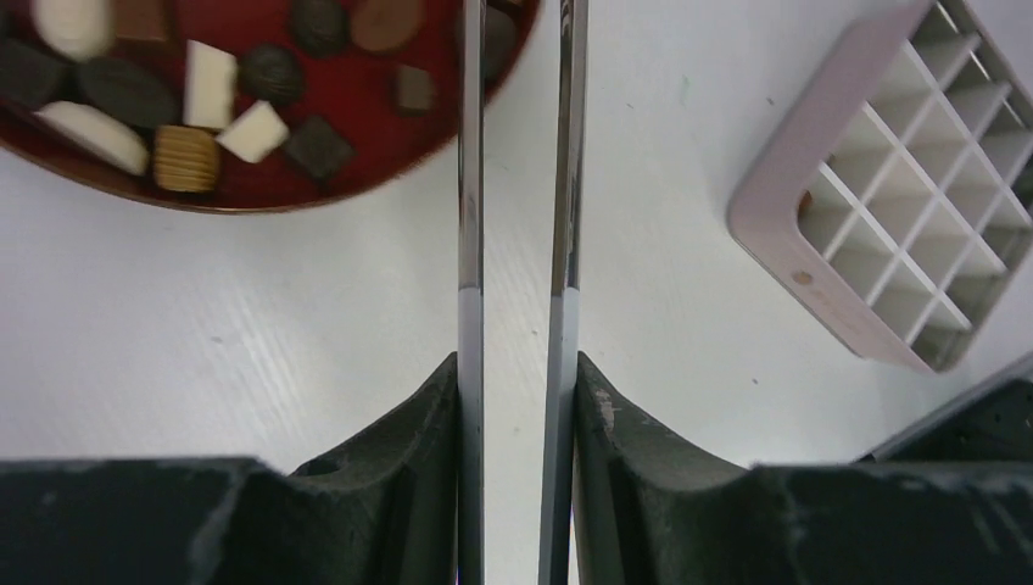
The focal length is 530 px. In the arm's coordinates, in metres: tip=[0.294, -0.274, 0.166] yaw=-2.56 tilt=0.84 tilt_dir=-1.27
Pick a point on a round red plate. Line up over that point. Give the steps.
Round red plate: at (350, 79)
Where the gripper would land: (439, 306)
Offset right in the image ≈ -0.044 m
Offset up in the image ≈ 0.117 m
Image right, in the arm's axes = (cos(yaw), sin(yaw)) = (cos(-2.56), sin(-2.56)) = (-0.836, -0.549)
Image up, in the arm's axes = (-sin(yaw), cos(yaw)) = (0.549, -0.836)
Move = offset right × image right + offset up × image up = -0.044 × (-0.836, -0.549) + 0.117 × (0.549, -0.836) = (0.101, -0.074) m
New position = tip + move = (0.294, -0.274) + (0.101, -0.074) = (0.395, -0.348) m
Length of the move = √(0.101² + (-0.074)²) = 0.125 m
Lined up before the move (within 0.02 m)? 0.125 ≥ 0.02, so no
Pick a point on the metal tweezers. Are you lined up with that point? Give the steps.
Metal tweezers: at (557, 474)
Where the gripper would land: (439, 306)
Offset right in the image ≈ -0.003 m
Offset up in the image ≈ -0.017 m
Image right, in the arm's axes = (cos(yaw), sin(yaw)) = (cos(-2.56), sin(-2.56)) = (-0.836, -0.549)
Image up, in the arm's axes = (-sin(yaw), cos(yaw)) = (0.549, -0.836)
Move = offset right × image right + offset up × image up = -0.003 × (-0.836, -0.549) + (-0.017) × (0.549, -0.836) = (-0.007, 0.016) m
New position = tip + move = (0.294, -0.274) + (-0.007, 0.016) = (0.287, -0.258) m
Length of the move = √((-0.007)² + 0.016²) = 0.017 m
Lined up (within 0.02 m)? 0.017 < 0.02, so yes
